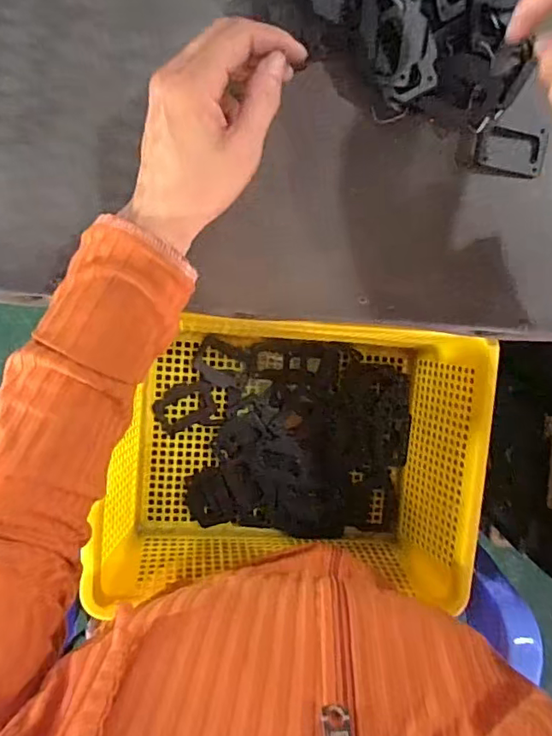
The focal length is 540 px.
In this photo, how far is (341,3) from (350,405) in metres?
0.320

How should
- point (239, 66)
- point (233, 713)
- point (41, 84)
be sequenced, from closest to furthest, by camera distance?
point (233, 713) < point (239, 66) < point (41, 84)

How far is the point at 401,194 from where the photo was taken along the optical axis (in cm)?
36.2

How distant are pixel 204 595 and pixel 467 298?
0.859 ft

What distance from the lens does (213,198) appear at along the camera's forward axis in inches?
11.81

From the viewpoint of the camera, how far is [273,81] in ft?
0.961

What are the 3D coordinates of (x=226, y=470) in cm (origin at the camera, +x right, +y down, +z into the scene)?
(-4.6, 9.5, 50.0)

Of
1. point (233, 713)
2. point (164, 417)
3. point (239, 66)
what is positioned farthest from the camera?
point (164, 417)

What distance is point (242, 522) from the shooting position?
50.9 centimetres

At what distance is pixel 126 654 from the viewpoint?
0.234 metres

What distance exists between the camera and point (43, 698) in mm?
226

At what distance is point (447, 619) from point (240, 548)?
0.804ft

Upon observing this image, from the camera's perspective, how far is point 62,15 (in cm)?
32.3

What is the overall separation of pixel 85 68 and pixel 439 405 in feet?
1.217

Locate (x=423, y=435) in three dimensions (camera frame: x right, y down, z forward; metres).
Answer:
(0.137, 0.062, 0.501)

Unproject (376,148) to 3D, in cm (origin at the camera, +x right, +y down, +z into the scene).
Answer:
(6.5, -14.2, 34.9)

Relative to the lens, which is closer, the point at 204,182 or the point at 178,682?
the point at 178,682

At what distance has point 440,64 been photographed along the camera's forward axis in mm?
334

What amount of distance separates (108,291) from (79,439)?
8.7 centimetres

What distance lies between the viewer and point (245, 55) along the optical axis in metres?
0.282

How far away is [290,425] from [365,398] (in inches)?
3.02

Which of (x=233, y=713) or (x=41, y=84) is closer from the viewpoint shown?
(x=233, y=713)

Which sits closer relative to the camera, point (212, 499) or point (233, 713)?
point (233, 713)
